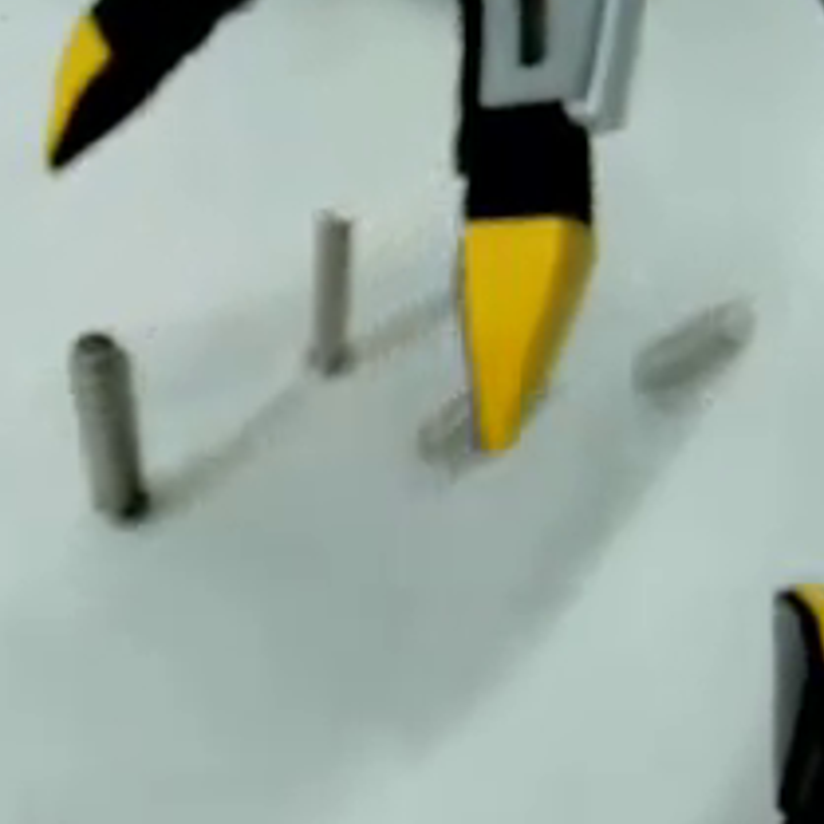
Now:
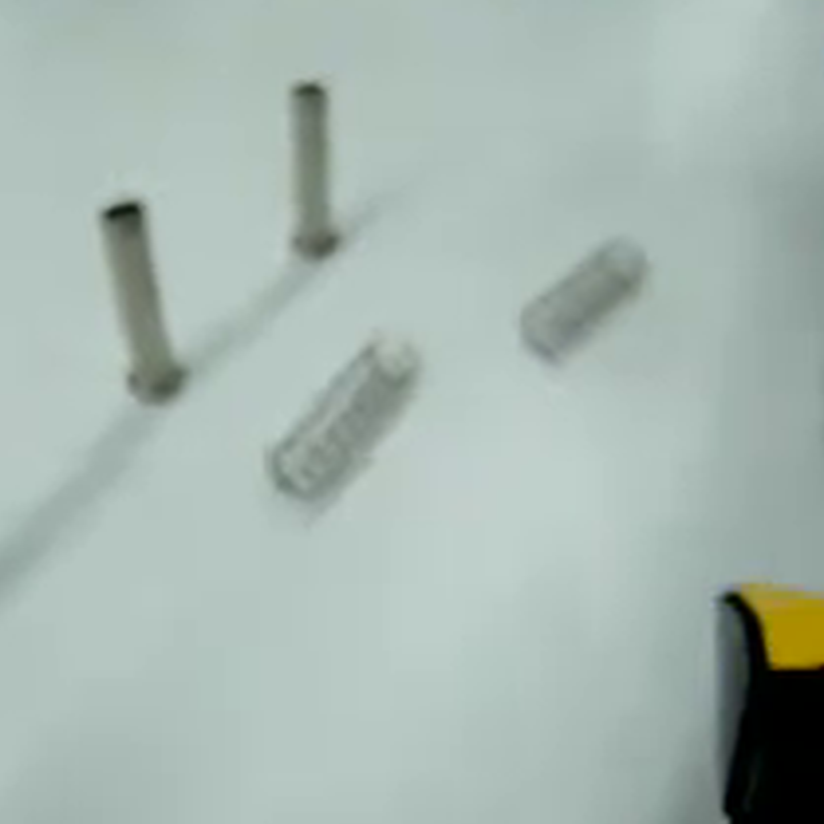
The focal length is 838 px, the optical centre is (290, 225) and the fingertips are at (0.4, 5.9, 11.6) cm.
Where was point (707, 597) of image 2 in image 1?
[768, 597]
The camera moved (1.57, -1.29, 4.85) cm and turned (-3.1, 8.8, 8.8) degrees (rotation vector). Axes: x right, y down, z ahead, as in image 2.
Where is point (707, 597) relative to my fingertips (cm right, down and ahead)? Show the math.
Match in image 1: (768, 597)
Lens distortion: large, but it mostly cancels out here
Corrected for the turn = (768, 597) rotated by (3.1, -8.8, -8.8) degrees = (645, 459)
Parallax in y = 459 − 597 = -138 px
Pixels from centre = 459 − 225 = 234 px
Depth = (focal length × move down − pixels from centre × move ahead) / parallax = (838 × (-1.29) − 234 × 4.85) / (-138) = (-1081.02 − 1134.9) / (-138) = -2215.92 / (-138) = 16.1 cm
Right of the camera ≈ 9.6 cm
Down from the camera ≈ 8.6 cm
From the fingertips = (right, down, depth) − fingertips = (9.6, 8.6, 16.1) − (0.4, 5.9, 11.6) = (9.2, 2.7, 4.5) cm
If I closed now, would that point be between the fingertips? no
